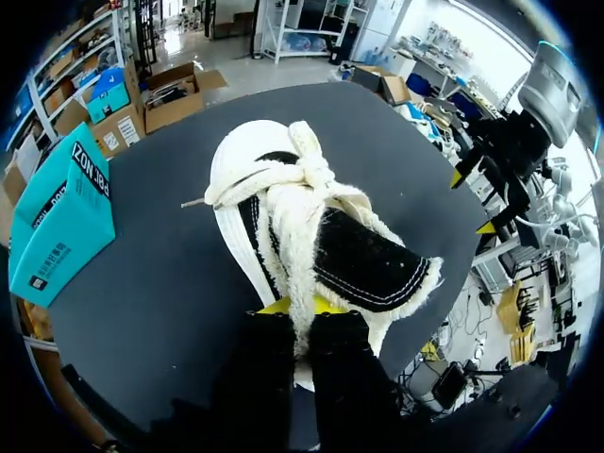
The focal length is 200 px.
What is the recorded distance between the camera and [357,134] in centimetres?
44.0

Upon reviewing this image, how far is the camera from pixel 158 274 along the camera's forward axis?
0.232 metres

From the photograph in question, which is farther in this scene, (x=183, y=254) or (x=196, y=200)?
(x=196, y=200)

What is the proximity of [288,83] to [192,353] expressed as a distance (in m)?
2.489

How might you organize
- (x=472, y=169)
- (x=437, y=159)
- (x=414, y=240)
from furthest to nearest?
(x=437, y=159) > (x=414, y=240) > (x=472, y=169)

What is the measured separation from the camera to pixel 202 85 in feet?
3.881

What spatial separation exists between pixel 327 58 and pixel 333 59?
328mm

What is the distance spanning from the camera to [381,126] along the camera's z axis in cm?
48.5

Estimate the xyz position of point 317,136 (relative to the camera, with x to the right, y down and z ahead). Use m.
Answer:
(0.030, -0.185, 0.407)

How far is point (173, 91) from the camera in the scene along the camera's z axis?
1115mm

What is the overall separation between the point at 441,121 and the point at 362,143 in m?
0.923

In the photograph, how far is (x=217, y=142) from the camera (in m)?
0.357

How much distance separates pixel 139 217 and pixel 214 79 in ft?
5.276

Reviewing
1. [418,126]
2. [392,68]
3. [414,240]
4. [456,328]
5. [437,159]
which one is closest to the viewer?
[414,240]

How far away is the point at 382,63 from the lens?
94.70 inches

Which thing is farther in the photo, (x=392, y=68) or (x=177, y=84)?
(x=392, y=68)

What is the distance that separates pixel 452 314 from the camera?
1.045 meters

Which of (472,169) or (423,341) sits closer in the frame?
(472,169)

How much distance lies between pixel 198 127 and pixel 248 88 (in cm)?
191.2

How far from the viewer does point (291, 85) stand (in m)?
1.912

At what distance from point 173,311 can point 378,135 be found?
1.872 feet

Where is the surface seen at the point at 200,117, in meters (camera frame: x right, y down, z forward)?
(-0.250, -0.252, 0.389)

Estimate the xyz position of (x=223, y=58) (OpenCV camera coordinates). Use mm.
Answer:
(-1281, -2582, 2188)
